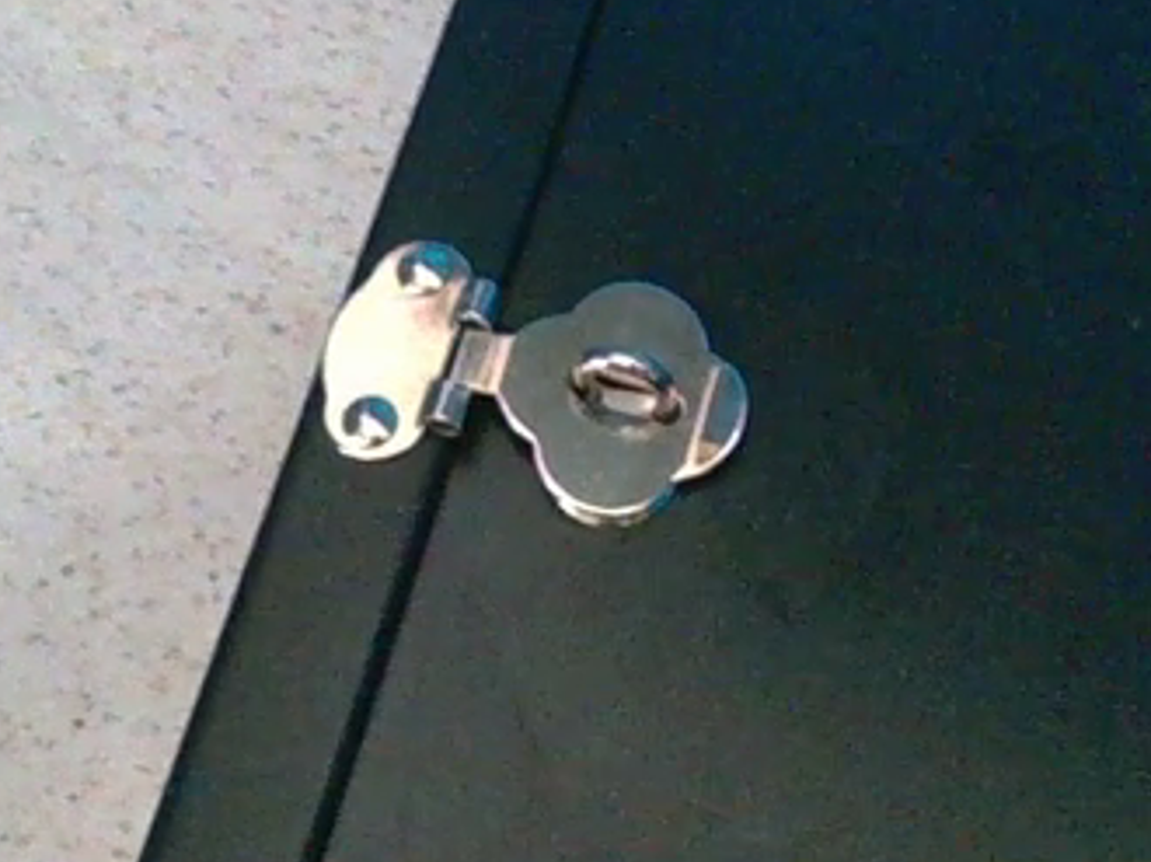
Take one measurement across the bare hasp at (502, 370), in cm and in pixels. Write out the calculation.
Actual size ≈ 3.9 cm
Edges: (333, 322), (742, 440)
Size in pixels = sqrt((742 - 333)^2 + (440 - 322)^2) = 426 px
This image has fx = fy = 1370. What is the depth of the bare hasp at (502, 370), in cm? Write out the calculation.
Depth = focal length * actual size / size in pixels = 1370 * 3.9 / 426 = 12.5 cm
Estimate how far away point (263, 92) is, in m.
0.367
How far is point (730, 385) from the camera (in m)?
0.123
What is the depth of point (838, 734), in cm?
11.4
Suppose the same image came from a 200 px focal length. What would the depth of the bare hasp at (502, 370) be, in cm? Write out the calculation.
Depth = focal length * actual size / size in pixels = 200 * 3.9 / 426 = 1.8 cm
